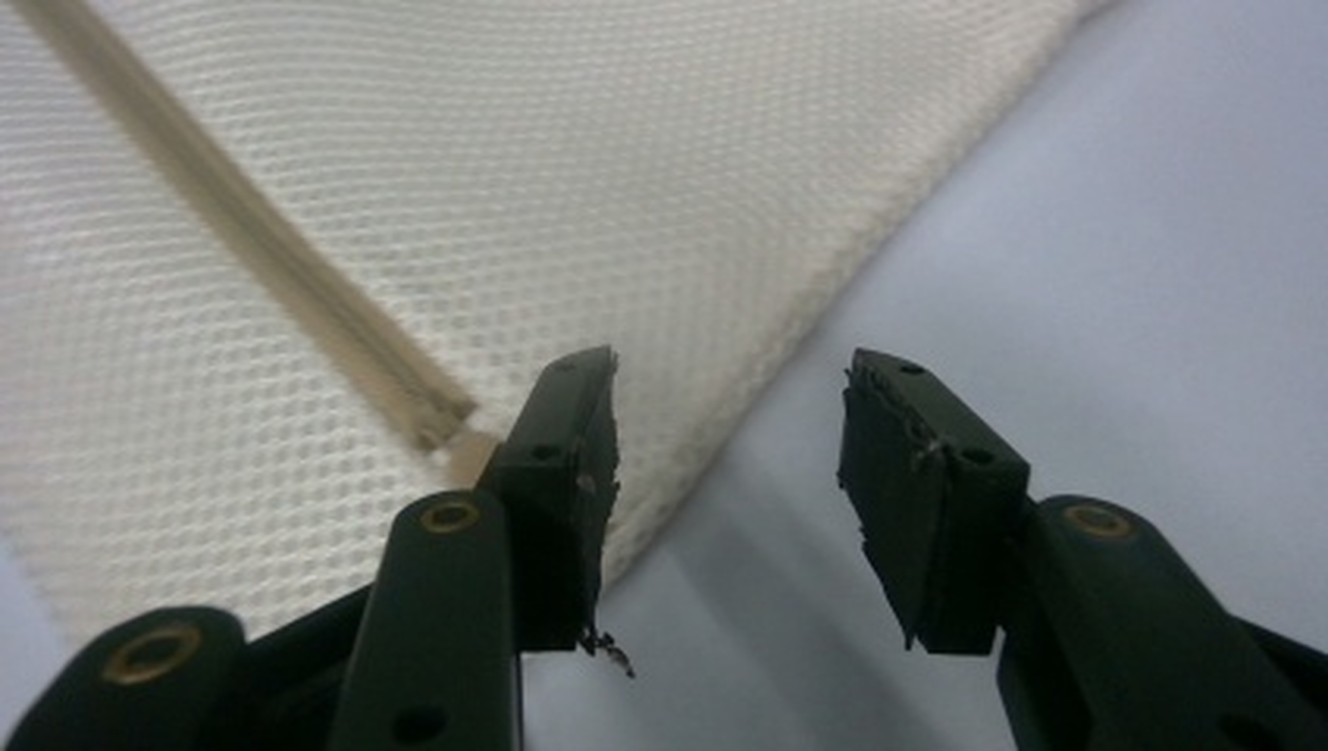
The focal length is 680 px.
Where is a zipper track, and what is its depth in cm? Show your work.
Position in the image: (418, 395)
Edges: (219, 233), (262, 192)
Span in the image = sqrt((262 - 219)^2 + (233 - 192)^2) = 59 px
Real span: about 1.3 cm
Distance = focal length * real span / span in the image = 680 * 1.3 / 59 = 15.0 cm
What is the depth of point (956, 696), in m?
0.121
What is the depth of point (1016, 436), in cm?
13.7
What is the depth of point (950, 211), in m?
0.155
